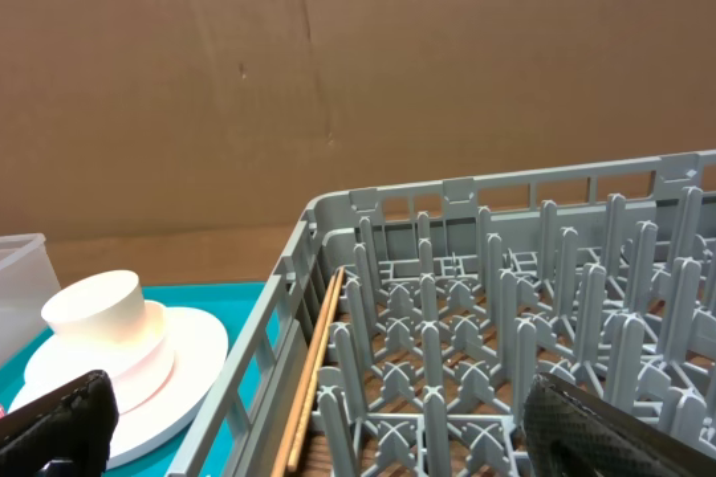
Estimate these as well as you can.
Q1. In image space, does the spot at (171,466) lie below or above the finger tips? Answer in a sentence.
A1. The spot at (171,466) appears below the finger tips in the image.

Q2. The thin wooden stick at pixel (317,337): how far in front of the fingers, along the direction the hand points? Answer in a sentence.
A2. The gripper's remaining advance to be level with the thin wooden stick at pixel (317,337) is 22.4 cm.

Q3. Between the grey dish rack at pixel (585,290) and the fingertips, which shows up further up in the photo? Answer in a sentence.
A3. In the photo, the grey dish rack at pixel (585,290) appears further up.

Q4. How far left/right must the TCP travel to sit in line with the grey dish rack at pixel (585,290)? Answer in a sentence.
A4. The left/right displacement of the grey dish rack at pixel (585,290) relative to the tool tip is 17.5 cm to the right.

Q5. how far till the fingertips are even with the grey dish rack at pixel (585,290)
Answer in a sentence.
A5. Looking down the gripper's axis, the fingertips are behind the grey dish rack at pixel (585,290) by 17.1 cm.

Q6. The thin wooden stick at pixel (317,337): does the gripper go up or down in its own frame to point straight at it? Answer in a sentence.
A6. To aim directly at the thin wooden stick at pixel (317,337), the end effector must shift, in its own frame, down.

